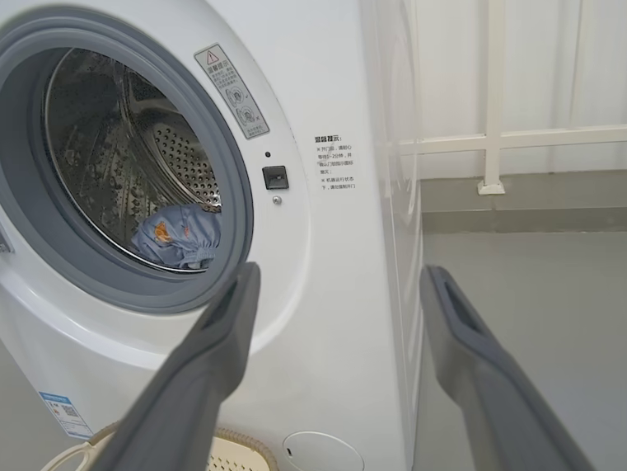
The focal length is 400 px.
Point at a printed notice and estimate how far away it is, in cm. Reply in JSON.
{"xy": [337, 171], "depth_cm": 32.3}
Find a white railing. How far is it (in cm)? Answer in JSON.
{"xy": [568, 136], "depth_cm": 100.1}
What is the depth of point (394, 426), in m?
0.432
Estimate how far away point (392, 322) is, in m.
0.378
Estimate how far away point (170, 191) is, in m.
0.760
